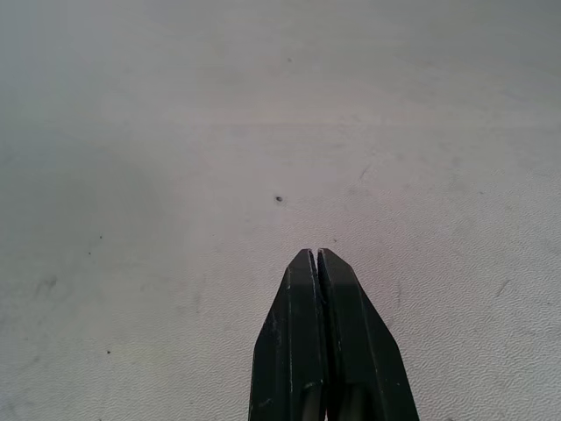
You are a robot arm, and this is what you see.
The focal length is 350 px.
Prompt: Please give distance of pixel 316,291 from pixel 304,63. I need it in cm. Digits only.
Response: 20.4

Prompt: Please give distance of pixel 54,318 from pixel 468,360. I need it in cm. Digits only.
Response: 16.0

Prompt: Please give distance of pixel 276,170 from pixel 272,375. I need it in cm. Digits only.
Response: 13.0

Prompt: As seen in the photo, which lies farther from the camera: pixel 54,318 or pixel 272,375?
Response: pixel 54,318

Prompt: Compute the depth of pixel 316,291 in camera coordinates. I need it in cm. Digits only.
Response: 7.8

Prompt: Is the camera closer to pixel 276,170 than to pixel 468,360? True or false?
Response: False.

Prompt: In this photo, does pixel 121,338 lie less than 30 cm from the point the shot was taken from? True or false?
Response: True.

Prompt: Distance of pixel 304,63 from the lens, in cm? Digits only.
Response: 24.2

